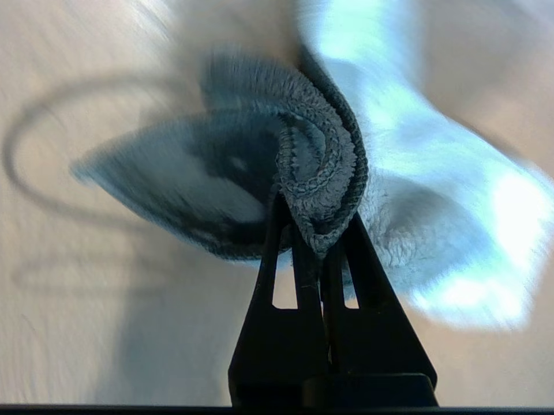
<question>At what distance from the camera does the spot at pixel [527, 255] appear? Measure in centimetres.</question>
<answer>The spot at pixel [527, 255] sits about 20.8 cm away.</answer>
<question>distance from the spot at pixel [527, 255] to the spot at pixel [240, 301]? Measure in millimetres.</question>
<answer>~169 mm</answer>
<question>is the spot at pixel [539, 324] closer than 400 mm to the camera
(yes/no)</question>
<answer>yes</answer>
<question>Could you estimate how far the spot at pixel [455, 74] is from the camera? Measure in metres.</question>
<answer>It's roughly 0.162 m from the lens.</answer>
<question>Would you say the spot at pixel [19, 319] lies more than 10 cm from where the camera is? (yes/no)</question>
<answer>yes</answer>
